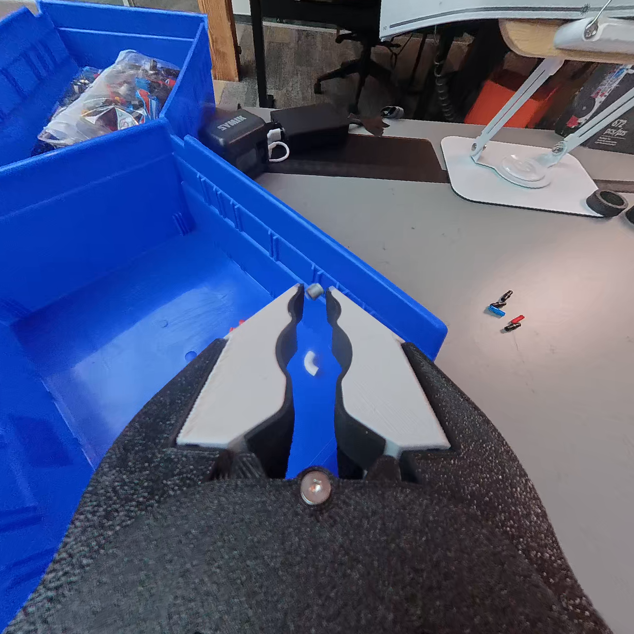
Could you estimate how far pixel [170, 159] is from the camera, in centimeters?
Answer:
24.3cm, roughly.
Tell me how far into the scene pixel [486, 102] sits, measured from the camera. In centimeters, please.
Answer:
177.1cm or so.
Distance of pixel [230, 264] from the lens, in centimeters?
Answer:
Somewhere near 28.0cm.
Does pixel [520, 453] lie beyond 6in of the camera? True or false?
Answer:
true
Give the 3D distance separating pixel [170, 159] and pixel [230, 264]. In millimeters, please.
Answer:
roughly 105mm
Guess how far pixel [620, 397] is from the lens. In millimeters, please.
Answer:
Its depth is about 239mm.
